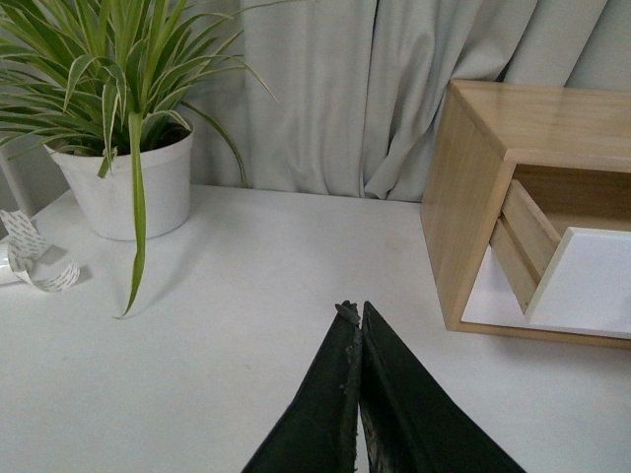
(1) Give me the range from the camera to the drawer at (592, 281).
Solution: 24.5 cm.
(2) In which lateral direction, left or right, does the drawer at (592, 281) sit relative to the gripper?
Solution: Right.
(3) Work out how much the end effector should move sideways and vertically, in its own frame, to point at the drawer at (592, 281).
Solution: Right by 16.4 cm, then down by 7.7 cm.
